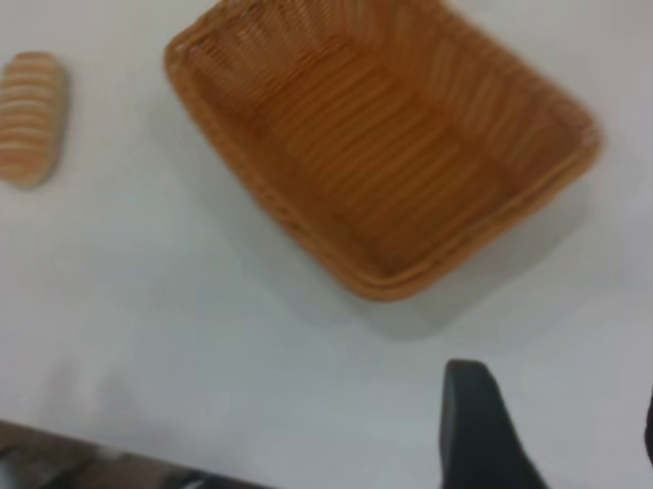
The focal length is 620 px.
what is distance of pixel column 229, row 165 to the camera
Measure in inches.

Looks like 17.4 inches.

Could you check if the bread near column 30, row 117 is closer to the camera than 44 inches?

Yep.

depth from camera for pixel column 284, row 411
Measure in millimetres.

449 millimetres or so.

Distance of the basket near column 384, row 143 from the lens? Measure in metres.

Close to 0.512 metres.

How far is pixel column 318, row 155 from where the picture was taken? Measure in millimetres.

Around 519 millimetres.

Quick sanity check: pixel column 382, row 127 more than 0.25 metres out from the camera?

Yep.

